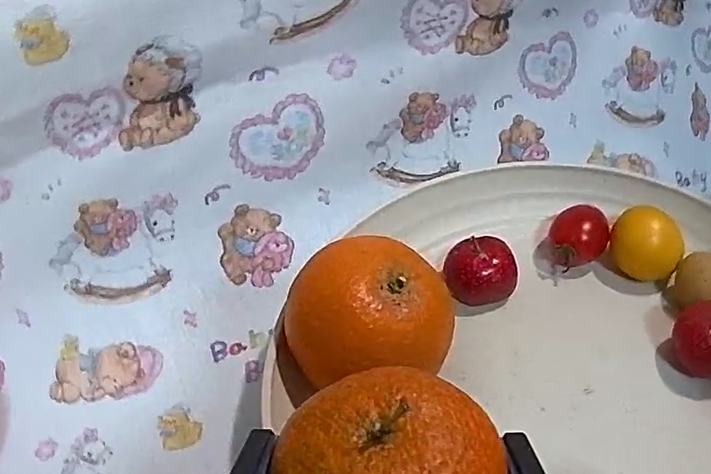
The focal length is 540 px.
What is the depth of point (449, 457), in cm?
9.2
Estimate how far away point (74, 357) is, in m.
0.188
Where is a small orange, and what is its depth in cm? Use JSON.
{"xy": [367, 303], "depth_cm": 14.2}
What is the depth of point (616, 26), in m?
0.225
